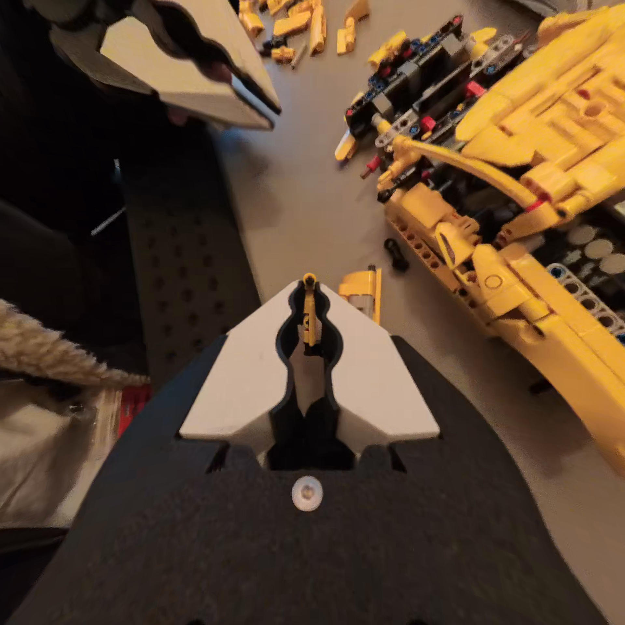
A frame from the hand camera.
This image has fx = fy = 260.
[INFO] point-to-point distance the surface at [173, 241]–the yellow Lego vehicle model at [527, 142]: 237mm
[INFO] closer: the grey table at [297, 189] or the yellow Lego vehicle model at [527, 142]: the yellow Lego vehicle model
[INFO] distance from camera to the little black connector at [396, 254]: 170mm
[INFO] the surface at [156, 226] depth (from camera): 235mm
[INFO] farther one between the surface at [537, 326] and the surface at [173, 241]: the surface at [173, 241]
